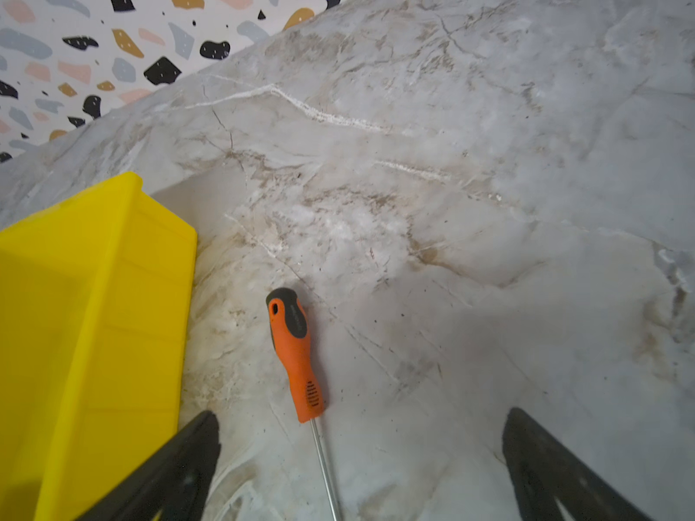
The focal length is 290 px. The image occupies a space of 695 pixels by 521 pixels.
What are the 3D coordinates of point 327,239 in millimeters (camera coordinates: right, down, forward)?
(-16, -16, 243)

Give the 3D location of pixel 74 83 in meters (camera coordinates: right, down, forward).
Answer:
(-0.441, -0.268, 0.493)

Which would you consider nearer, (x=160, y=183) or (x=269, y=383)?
(x=269, y=383)

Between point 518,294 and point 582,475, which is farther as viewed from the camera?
point 518,294

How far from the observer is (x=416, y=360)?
182 mm

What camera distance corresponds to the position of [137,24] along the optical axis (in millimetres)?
434

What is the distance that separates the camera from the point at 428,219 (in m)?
0.22

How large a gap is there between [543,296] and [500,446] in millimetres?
83

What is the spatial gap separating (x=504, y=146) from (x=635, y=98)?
3.58 inches

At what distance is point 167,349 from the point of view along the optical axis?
0.760ft

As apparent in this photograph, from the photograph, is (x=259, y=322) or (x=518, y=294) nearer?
(x=518, y=294)

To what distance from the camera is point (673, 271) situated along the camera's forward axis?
15.2 cm

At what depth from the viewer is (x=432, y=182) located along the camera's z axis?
0.23 meters

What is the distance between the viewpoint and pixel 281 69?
1.237 feet

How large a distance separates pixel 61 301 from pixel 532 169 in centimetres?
45.0

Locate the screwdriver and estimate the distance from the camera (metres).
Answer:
(296, 356), 0.191 metres

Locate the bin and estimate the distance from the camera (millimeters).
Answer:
[63,315], 310 millimeters

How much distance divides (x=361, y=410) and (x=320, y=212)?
15.1 cm

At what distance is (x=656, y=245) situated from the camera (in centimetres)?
15.9
